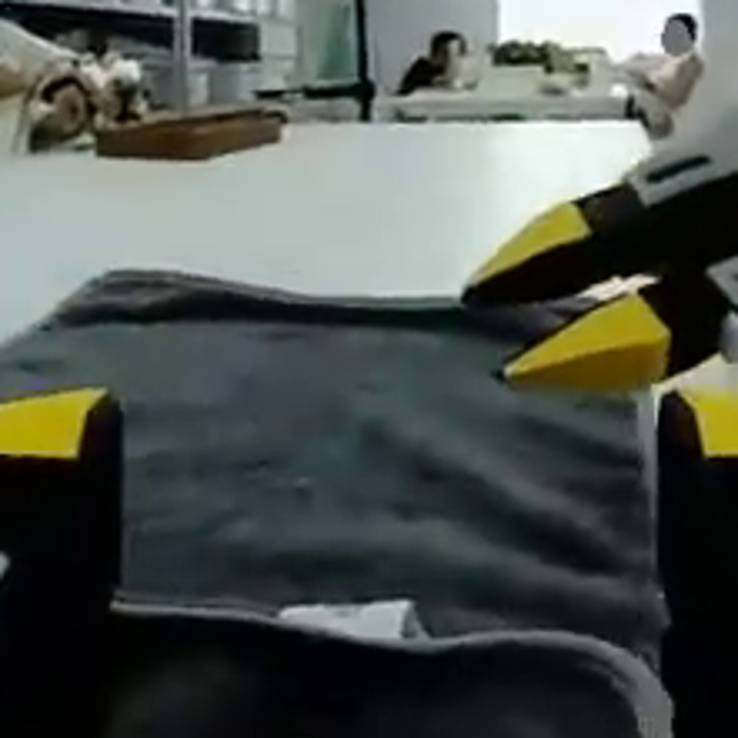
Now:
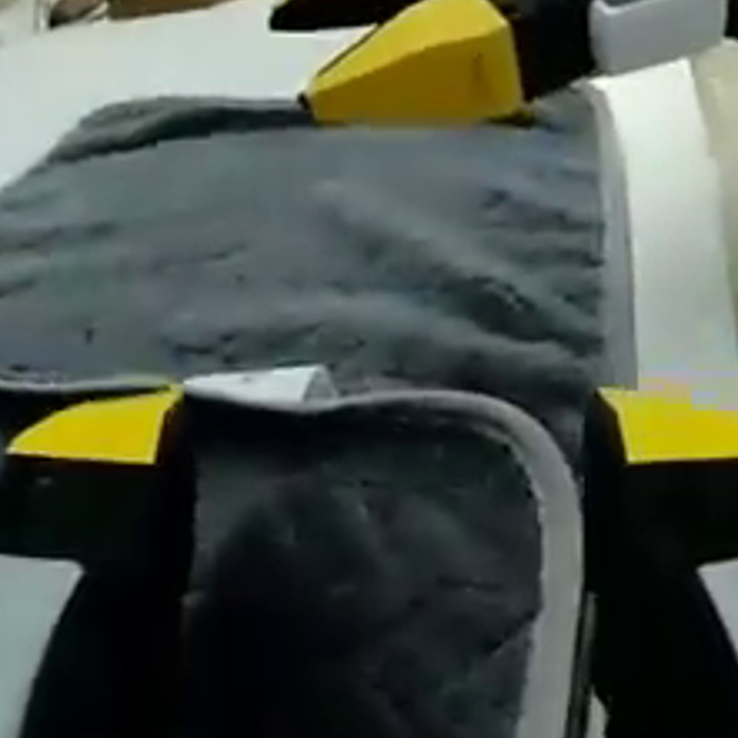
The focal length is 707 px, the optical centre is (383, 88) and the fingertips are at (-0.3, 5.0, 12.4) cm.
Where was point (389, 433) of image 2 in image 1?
[496, 668]
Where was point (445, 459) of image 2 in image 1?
[551, 689]
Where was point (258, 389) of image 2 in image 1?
[357, 624]
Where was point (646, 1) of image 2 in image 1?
out of view
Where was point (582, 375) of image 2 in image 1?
[653, 607]
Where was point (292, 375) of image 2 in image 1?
[385, 610]
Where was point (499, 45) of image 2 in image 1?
[659, 349]
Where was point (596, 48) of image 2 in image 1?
[722, 348]
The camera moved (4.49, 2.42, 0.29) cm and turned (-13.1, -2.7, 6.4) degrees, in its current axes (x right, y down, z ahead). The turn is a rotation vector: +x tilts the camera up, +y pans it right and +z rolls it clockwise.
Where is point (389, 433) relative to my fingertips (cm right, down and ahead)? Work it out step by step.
Same point in image 1: (496, 668)
Lens distortion: too large to triangulate
Estimated depth: about 14.6 cm
Right of the camera: about 0.1 cm
Down from the camera: about 7.8 cm
From the fingertips = (right, down, depth) - fingertips = (0.1, 7.8, 14.6) - (-0.3, 5.0, 12.4) = (0.4, 2.8, 2.2) cm
Between the fingers? no
